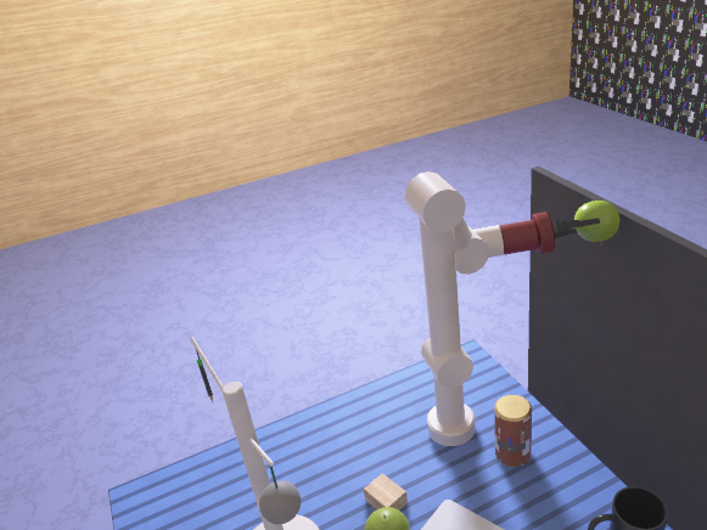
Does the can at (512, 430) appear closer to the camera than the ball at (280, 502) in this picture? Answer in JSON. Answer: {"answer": false}
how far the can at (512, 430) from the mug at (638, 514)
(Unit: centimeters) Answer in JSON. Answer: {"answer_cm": 23.5}
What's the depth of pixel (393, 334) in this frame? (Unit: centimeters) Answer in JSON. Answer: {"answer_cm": 259.1}
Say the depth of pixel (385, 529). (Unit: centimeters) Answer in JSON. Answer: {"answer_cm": 100.5}
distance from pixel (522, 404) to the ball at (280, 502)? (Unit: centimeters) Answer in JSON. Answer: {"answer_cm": 46.9}
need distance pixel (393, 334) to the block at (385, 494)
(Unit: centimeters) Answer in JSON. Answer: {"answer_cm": 149.5}
